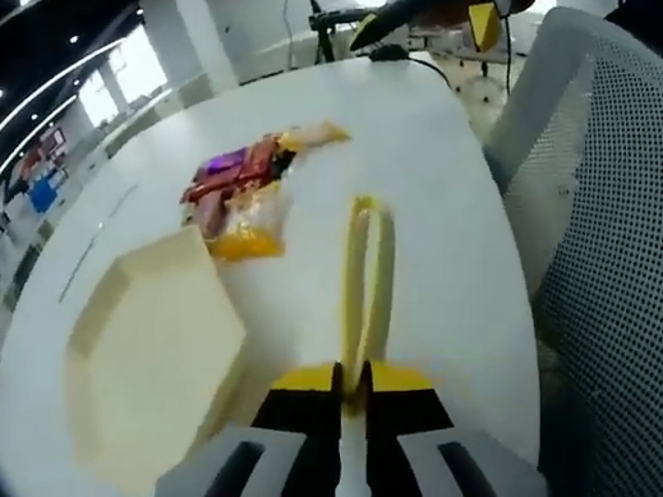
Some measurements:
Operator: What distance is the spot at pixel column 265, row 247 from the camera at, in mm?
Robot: about 196 mm
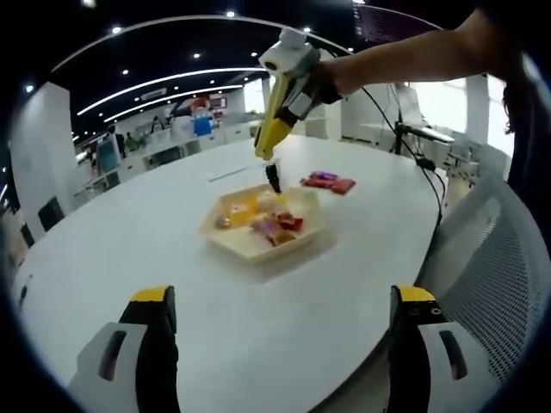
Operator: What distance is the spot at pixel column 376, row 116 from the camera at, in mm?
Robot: about 3701 mm
